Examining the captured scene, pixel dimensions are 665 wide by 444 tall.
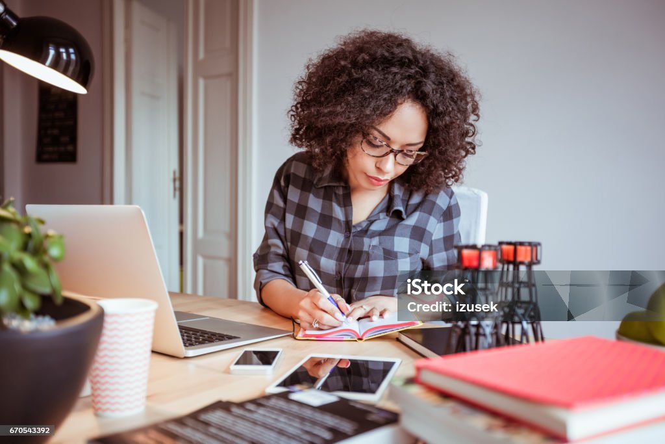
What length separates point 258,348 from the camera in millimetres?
874

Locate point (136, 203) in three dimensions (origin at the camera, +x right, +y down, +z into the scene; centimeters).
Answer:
(-143, -14, 371)

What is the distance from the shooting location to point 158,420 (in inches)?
22.8

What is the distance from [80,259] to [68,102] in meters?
3.59

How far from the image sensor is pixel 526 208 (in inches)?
94.3

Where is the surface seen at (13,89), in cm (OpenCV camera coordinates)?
(-254, -106, 407)

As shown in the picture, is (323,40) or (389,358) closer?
(389,358)

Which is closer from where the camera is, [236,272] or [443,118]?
[443,118]

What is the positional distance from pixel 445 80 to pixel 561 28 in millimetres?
1206

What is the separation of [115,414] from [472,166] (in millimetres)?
2199

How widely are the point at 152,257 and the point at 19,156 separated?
4158 mm

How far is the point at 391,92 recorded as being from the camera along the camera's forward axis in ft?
4.40

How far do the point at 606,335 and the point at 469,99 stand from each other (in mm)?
1363

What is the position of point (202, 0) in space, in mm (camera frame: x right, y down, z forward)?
(-835, -1415, 3268)

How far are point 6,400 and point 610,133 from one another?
7.85 feet

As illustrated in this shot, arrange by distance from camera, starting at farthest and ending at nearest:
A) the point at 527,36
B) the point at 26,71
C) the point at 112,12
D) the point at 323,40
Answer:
the point at 112,12
the point at 323,40
the point at 527,36
the point at 26,71

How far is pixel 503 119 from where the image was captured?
95.5 inches

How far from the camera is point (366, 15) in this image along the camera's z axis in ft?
9.05

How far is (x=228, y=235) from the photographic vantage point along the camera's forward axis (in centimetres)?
324

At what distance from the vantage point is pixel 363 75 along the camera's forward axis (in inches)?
54.1

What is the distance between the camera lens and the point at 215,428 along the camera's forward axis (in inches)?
19.6

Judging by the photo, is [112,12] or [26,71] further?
[112,12]

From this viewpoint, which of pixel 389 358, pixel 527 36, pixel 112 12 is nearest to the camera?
pixel 389 358
